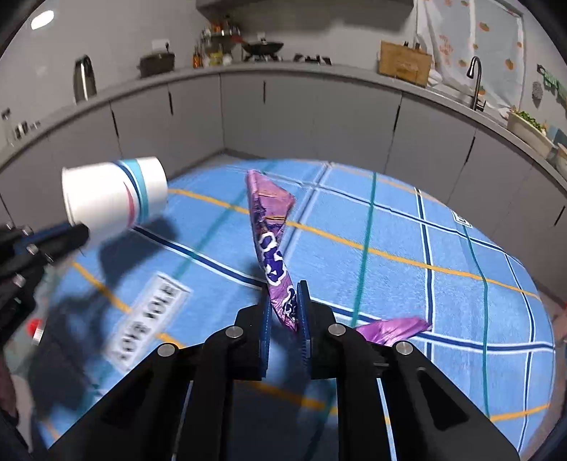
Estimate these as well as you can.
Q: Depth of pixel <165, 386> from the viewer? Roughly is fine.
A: roughly 5 cm
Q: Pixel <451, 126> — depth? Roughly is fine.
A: roughly 77 cm
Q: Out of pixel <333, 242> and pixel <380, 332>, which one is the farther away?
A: pixel <333, 242>
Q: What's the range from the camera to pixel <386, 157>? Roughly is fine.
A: roughly 109 cm
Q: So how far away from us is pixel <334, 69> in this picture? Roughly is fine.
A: roughly 92 cm
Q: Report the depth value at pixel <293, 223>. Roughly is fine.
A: roughly 24 cm
